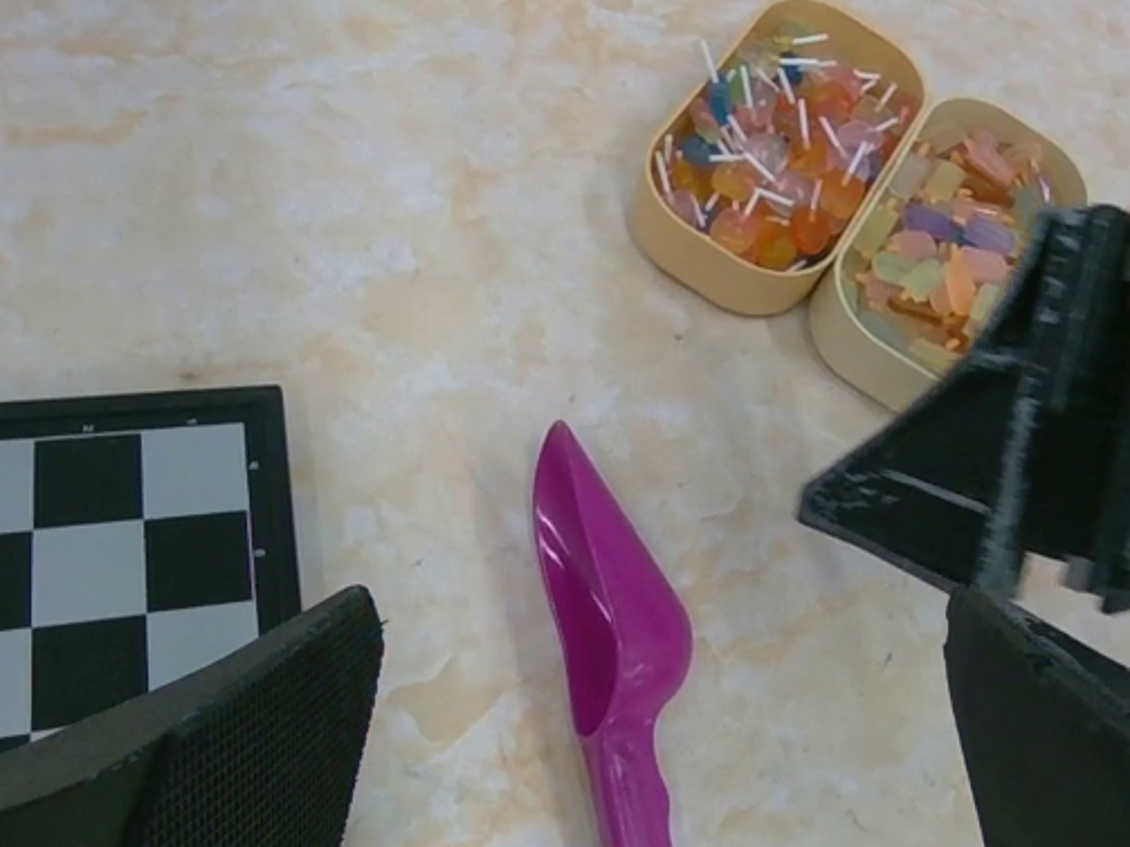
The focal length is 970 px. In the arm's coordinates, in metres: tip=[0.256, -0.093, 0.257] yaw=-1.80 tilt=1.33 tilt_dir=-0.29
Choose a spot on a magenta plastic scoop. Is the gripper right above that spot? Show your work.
Magenta plastic scoop: at (623, 621)
Where the gripper would land: (500, 817)
Offset right in the picture ≈ 0.034 m
Offset up in the picture ≈ 0.061 m
Picture right, in the arm's axes = (cos(yaw), sin(yaw)) = (cos(-1.80), sin(-1.80)) = (-0.227, -0.974)
Picture up, in the arm's axes = (-sin(yaw), cos(yaw)) = (0.974, -0.227)
Move = offset right × picture right + offset up × picture up = 0.034 × (-0.227, -0.974) + 0.061 × (0.974, -0.227) = (0.052, -0.047) m
Goal = tip + move = (0.256, -0.093) + (0.052, -0.047) = (0.308, -0.140) m
Distance to move = √(0.052² + (-0.047)²) = 0.070 m
Lined up (within 0.02 m)? 0.070 ≥ 0.02, so no
